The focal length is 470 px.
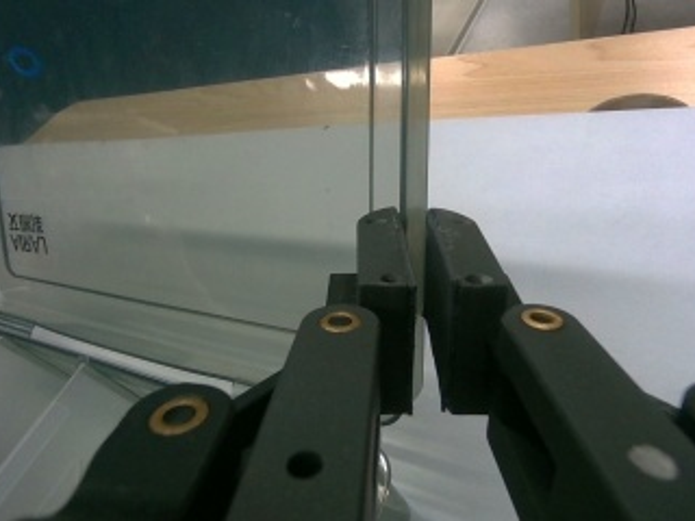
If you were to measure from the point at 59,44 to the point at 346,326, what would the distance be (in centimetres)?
14.6

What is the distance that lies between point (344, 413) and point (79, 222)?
15.9 cm

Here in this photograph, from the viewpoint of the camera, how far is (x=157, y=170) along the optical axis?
155mm

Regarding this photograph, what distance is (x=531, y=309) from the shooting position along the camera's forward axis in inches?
2.96

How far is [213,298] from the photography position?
0.158 metres

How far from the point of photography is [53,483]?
13.9cm

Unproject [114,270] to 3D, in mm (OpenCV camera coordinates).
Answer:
(-85, 4, 178)

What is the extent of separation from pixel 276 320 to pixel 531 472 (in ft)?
0.308

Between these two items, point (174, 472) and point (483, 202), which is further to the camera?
point (483, 202)

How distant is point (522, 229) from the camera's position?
0.556 ft

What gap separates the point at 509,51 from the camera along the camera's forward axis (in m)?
0.291

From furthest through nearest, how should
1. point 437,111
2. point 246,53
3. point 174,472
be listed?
1. point 437,111
2. point 246,53
3. point 174,472

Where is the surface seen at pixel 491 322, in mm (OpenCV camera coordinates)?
(24, 10, 78)

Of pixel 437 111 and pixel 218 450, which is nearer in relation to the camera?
pixel 218 450

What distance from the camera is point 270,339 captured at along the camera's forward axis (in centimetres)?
14.6

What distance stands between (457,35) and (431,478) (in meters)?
1.921

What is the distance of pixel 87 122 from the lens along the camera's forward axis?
0.162 meters

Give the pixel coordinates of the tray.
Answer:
(16, 391)

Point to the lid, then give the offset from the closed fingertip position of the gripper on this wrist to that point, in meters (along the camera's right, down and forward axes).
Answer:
(190, 176), offset (-0.065, -0.034, 0.037)
